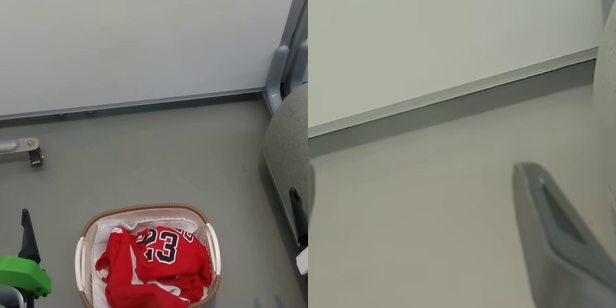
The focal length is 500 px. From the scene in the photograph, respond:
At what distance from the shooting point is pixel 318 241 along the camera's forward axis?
2.368 ft

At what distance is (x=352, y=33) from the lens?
69.6cm

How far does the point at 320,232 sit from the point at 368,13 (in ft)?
1.081

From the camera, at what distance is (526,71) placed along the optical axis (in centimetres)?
77.5

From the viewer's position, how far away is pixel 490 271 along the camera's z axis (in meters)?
0.629

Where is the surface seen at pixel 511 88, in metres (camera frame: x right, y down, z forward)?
(0.083, -0.111, 0.861)

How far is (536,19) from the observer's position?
719mm

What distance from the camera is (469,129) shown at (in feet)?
2.679

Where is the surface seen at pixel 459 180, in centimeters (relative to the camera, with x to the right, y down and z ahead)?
(-0.4, 3.9, 74.4)

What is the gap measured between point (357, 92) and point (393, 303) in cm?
32.4

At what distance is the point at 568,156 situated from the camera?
2.395 ft

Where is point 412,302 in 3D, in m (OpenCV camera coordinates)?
(-0.062, 0.184, 0.623)

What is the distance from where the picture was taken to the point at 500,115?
0.823m

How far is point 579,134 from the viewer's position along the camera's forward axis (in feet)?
2.472

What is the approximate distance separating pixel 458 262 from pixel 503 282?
65 mm
